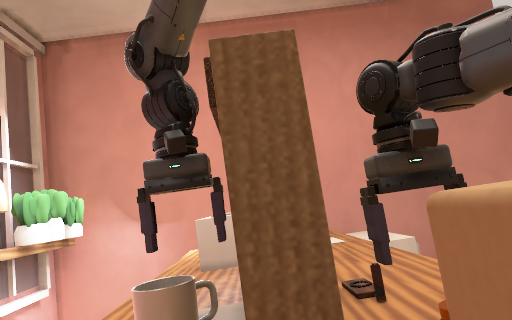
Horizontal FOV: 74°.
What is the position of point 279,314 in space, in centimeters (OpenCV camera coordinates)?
(2.1, 14.1, 31.1)

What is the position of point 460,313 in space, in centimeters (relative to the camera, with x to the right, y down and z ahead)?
(9.8, 7.4, 16.4)

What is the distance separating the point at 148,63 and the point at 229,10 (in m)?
2.755

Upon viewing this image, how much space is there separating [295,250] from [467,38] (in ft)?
0.892

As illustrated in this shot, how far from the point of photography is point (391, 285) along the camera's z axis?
31.08 inches

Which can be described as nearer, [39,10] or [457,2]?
[39,10]

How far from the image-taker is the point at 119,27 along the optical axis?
9.832 ft

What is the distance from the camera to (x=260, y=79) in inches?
13.43

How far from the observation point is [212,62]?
1.123 ft

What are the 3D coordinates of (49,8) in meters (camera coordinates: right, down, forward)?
(-1.584, -1.162, 2.611)

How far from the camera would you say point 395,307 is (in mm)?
643

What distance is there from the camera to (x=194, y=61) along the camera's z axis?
3064 mm

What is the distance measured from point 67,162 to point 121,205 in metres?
0.599

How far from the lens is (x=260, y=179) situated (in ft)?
1.074

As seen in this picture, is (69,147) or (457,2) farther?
(457,2)

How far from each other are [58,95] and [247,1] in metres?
1.837

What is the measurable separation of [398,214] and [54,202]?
266.2cm

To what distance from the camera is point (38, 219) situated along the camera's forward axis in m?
2.079

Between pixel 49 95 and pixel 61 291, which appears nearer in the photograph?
pixel 61 291

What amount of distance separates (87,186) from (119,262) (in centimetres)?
69.5

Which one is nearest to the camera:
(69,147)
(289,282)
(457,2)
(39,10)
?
(289,282)

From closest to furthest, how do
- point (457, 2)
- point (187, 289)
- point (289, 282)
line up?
point (289, 282) < point (187, 289) < point (457, 2)

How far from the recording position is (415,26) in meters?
3.170
